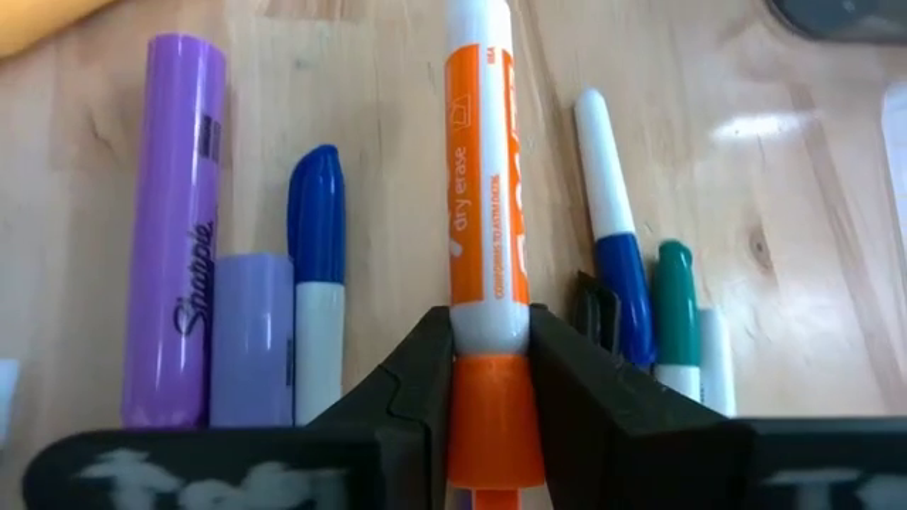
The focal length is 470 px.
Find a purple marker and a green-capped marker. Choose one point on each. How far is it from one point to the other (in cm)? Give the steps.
Purple marker: pixel (175, 233), depth ≈ 10.5 cm
Green-capped marker: pixel (675, 285), depth ≈ 13.8 cm
Offset across the image ≈ 13.0 cm
Depth offset = 13.8 - 10.5 = 3.3 cm
Straight-line distance = √(offset across the image² + depth offset²) = √(13.0² + 3.3²) = 13.4 cm
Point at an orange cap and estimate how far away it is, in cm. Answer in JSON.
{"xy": [496, 462], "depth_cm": 8.3}
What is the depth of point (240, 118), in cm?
12.9
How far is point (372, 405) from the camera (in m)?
0.06
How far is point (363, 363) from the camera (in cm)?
12.1
